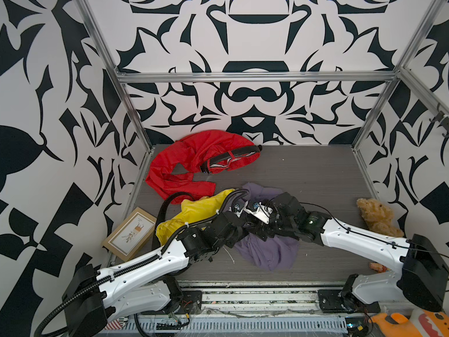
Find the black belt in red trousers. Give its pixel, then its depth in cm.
(205, 168), 103.7 cm
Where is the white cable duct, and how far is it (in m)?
(228, 324), 0.717 m
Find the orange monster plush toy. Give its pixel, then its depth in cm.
(422, 328), 64.9 cm
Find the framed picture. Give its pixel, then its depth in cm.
(129, 235), 89.5 cm
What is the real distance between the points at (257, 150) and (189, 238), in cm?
63.8
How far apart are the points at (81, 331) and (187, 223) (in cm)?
28.3
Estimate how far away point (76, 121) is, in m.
0.736
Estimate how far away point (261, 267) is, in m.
0.768
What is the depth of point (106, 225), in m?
0.907
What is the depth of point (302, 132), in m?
1.211
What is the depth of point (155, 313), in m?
0.727
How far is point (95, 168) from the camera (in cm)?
83.9
